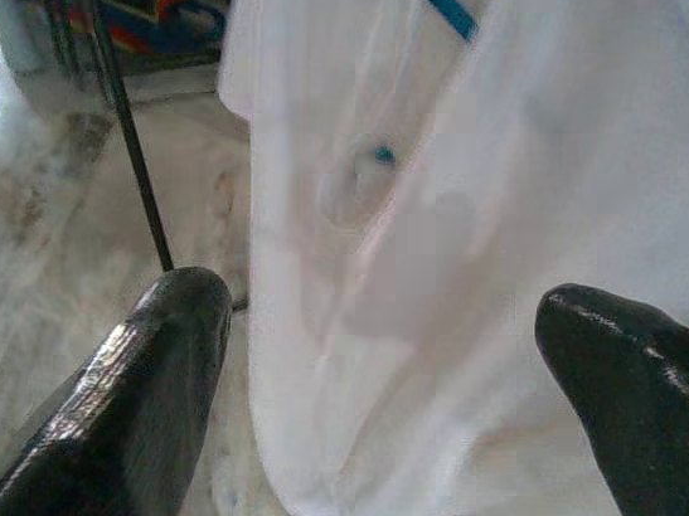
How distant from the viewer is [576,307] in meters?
0.089

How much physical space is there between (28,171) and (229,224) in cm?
43.1

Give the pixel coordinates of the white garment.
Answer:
(456, 223)

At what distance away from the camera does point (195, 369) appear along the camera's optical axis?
0.077 metres

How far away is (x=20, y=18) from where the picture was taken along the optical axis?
119.0cm

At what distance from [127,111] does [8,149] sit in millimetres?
651

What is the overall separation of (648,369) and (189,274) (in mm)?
75

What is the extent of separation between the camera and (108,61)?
0.596m

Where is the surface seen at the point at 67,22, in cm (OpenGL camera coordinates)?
(-63.6, 54.2, -120.7)

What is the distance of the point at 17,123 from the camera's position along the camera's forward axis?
1.148 m

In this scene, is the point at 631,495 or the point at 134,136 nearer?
the point at 631,495

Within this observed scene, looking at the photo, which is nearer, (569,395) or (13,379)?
(569,395)

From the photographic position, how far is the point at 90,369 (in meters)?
0.067

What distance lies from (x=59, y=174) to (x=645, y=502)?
119.3 centimetres

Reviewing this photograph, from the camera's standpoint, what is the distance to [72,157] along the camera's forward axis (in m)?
1.101

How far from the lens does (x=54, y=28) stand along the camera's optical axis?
119.8cm

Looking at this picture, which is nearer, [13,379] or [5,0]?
[13,379]

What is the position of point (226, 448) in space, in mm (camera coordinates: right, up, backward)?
(-177, -285, -760)
